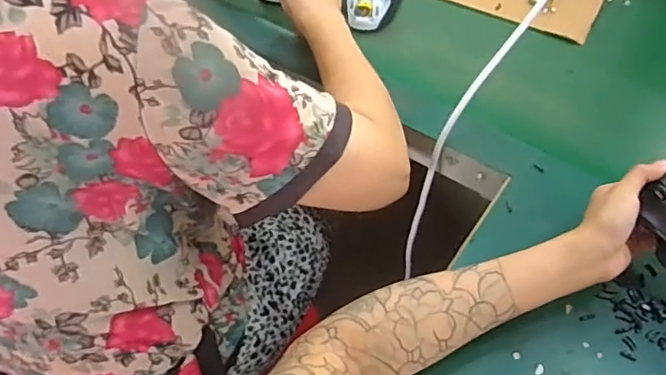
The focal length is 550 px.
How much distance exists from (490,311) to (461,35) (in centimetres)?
42.8

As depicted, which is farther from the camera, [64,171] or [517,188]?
[517,188]

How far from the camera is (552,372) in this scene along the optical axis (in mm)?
424

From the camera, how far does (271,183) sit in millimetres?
462

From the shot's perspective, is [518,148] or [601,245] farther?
[518,148]

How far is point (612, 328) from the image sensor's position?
0.441 meters

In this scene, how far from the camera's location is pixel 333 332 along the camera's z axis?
0.417m

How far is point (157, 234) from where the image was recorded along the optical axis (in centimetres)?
49.3

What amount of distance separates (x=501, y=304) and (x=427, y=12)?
469 mm

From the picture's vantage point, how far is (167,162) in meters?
0.436

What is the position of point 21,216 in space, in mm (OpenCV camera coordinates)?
(-207, 22, 413)

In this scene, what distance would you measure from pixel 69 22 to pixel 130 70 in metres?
0.040

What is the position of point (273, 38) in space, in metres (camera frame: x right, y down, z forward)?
(-0.067, -0.179, 0.707)

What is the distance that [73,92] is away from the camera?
0.380 meters

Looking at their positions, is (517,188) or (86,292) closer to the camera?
(86,292)

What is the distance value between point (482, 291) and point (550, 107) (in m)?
0.326

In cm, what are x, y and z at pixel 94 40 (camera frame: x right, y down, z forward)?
(-14.2, -8.8, 37.3)

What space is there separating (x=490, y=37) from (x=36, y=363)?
0.608 metres

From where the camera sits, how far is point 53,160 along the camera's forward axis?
0.397 meters

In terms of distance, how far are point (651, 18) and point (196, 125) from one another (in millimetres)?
671

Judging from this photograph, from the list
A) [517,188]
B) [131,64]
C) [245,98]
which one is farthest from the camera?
[517,188]

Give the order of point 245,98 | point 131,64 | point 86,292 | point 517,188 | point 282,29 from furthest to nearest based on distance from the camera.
point 282,29, point 517,188, point 86,292, point 245,98, point 131,64

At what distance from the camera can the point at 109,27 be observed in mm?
376
